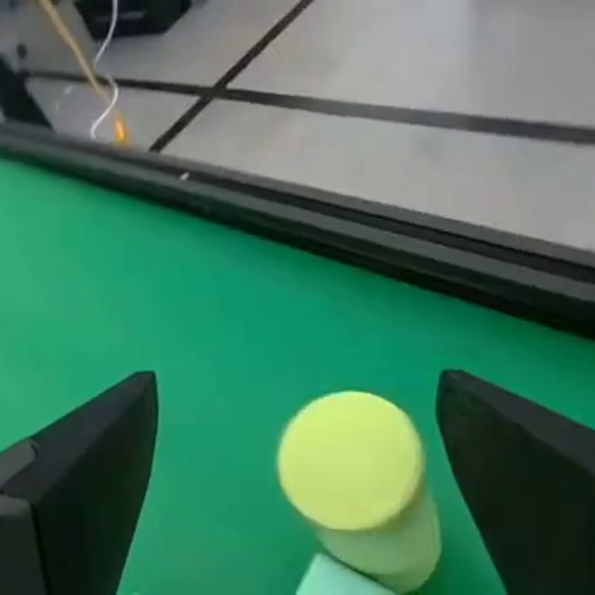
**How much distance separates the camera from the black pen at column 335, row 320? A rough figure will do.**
Black pen not found.

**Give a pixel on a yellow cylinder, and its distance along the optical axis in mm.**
column 351, row 471, 109 mm

